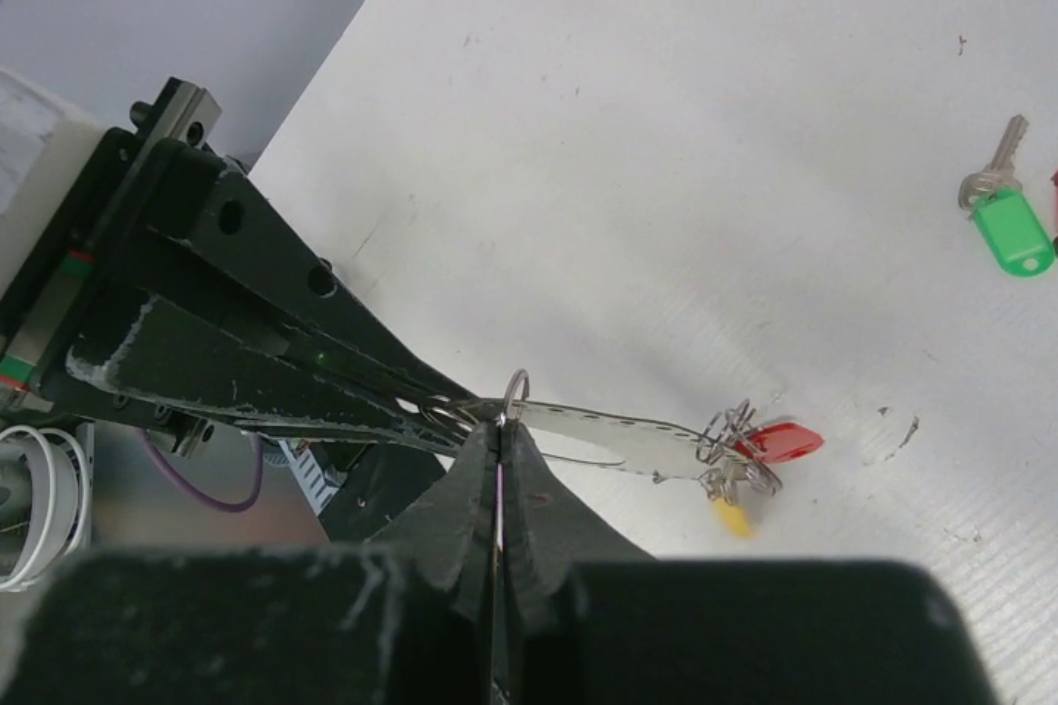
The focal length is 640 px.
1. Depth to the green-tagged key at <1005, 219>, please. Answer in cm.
It's 31.6 centimetres away.
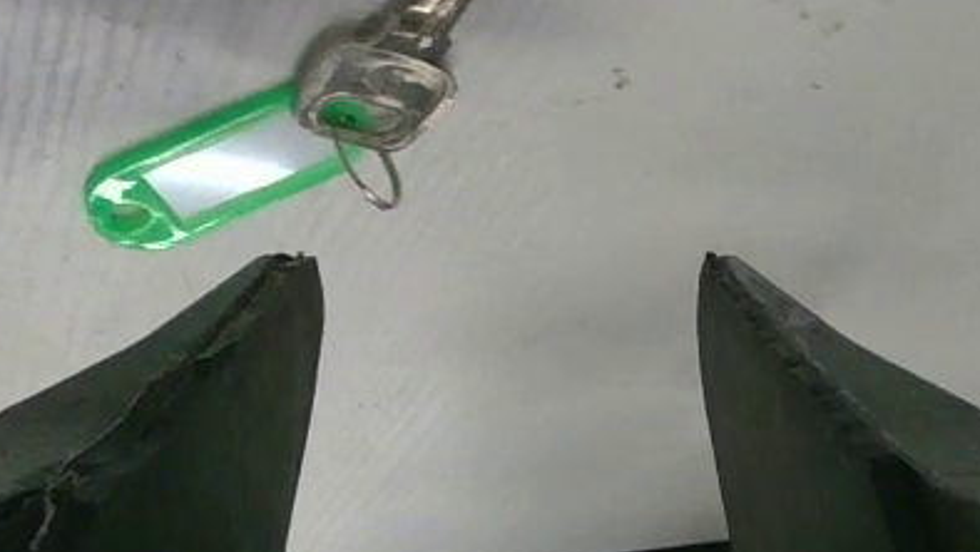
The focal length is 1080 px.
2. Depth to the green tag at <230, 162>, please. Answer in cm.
It's 16.3 centimetres away.
